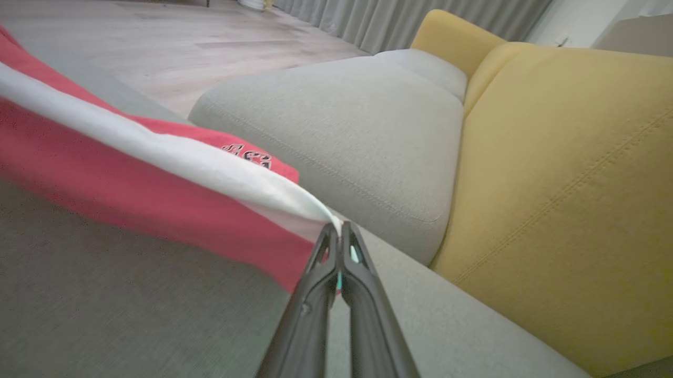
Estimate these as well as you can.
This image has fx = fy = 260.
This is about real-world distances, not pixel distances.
The estimated distance from the spot at pixel (145, 105) to the spot at pixel (354, 185) is 33cm.
The spot at pixel (106, 335) has a depth from the camera of 15cm.
Looking at the spot at pixel (296, 48) and the spot at pixel (117, 90), what sits nearer the lens is the spot at pixel (117, 90).
Along the camera's viewing axis, the spot at pixel (145, 105) is 36cm out.
The camera is separated from the spot at pixel (69, 111) by 10cm.
The camera sees the spot at pixel (615, 316) at a depth of 31cm.
The spot at pixel (354, 185) sits 45cm from the camera.
